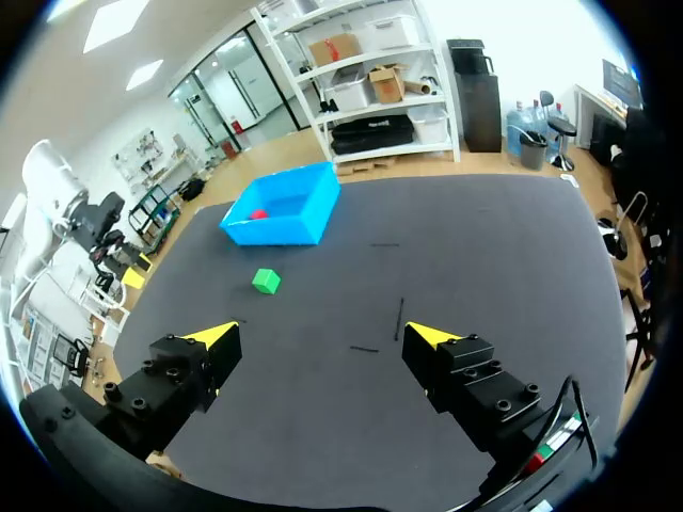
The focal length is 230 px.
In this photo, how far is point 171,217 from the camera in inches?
132.92

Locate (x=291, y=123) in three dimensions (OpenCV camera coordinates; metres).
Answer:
(-0.642, -2.147, 3.403)

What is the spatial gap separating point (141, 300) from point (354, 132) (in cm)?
188.9

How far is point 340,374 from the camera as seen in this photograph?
0.793ft

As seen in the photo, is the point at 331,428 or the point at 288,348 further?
the point at 288,348

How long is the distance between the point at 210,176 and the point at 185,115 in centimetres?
164.1

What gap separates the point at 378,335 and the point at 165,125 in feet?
17.857

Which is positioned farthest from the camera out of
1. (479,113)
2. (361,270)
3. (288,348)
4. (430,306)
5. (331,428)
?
(479,113)

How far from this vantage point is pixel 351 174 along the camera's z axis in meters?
1.911

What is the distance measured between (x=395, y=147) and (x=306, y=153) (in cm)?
130.6

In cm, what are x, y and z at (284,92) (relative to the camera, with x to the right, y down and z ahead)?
(-73.5, -255.4, 299.1)

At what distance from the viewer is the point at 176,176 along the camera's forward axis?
3.756 m

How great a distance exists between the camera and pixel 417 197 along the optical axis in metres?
0.384

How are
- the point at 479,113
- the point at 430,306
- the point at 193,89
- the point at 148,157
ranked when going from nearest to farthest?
the point at 430,306 < the point at 479,113 < the point at 193,89 < the point at 148,157

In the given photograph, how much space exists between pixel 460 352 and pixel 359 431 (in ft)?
0.668

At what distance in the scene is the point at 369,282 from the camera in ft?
1.031

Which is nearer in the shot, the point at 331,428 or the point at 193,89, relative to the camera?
the point at 331,428

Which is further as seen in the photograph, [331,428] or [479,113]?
[479,113]

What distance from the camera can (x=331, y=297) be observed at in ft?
1.063

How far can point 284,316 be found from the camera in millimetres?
331

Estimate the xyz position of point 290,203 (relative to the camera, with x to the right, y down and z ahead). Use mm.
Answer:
(-93, -110, 531)

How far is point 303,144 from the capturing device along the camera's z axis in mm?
2888

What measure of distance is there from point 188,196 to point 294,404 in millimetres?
4513
